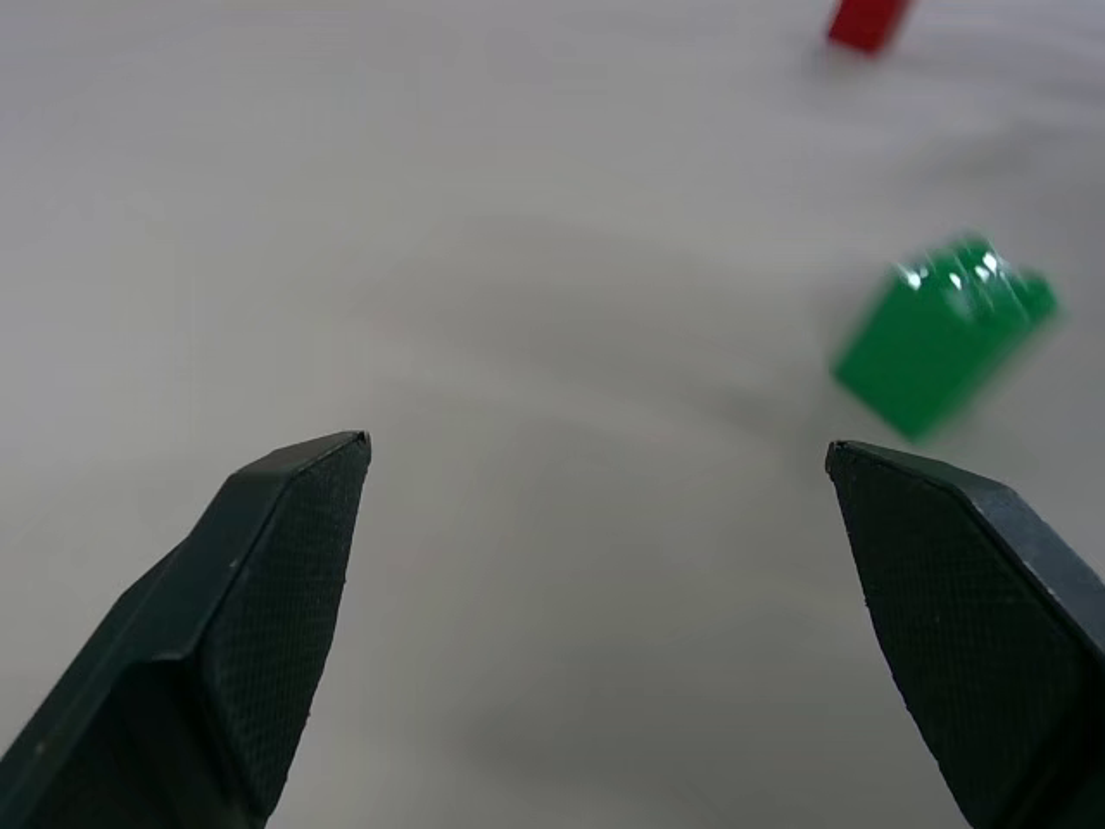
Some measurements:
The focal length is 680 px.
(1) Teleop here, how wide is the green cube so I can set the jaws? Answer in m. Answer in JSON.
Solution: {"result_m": 0.035}
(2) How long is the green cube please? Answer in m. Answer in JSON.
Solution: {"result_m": 0.050}
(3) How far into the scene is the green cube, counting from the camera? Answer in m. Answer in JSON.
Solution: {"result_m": 0.170}
